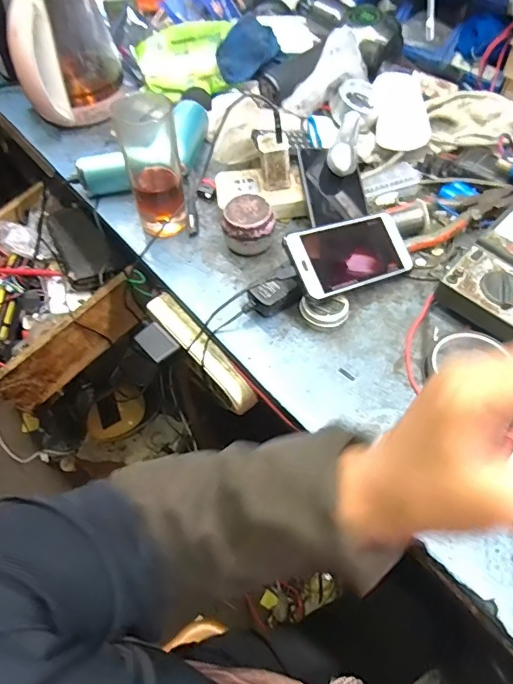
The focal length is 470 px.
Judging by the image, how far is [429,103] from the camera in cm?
67.7

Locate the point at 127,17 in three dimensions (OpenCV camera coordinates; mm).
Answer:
(-231, -579, 846)

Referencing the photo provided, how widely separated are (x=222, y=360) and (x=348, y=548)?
0.29 m

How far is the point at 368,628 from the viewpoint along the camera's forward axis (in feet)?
3.02

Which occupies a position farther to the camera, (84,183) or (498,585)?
(84,183)

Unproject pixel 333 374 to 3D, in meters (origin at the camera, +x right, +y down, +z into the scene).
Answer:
(0.077, 0.033, 0.479)

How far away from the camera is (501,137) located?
62.9 centimetres

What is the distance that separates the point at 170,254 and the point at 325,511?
0.41 metres

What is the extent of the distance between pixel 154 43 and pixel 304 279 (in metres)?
0.55

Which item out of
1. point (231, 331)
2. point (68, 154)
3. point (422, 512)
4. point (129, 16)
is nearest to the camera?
point (422, 512)

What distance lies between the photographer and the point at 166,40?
765mm

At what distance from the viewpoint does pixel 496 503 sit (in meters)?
0.21

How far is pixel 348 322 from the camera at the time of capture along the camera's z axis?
0.52 metres

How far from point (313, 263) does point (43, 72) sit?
0.50 m

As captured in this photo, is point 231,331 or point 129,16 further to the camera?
point 129,16

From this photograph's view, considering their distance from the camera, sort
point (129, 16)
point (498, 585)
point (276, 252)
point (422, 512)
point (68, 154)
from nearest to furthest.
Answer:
point (422, 512) < point (498, 585) < point (276, 252) < point (68, 154) < point (129, 16)

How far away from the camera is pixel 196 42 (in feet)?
2.49

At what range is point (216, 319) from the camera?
0.52 m

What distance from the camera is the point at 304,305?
1.666 feet

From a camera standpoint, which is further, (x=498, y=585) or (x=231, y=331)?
(x=231, y=331)

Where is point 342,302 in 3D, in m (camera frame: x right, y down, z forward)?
(0.093, -0.042, 0.509)

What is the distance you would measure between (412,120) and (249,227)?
28.4cm

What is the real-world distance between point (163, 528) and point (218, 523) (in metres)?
0.05
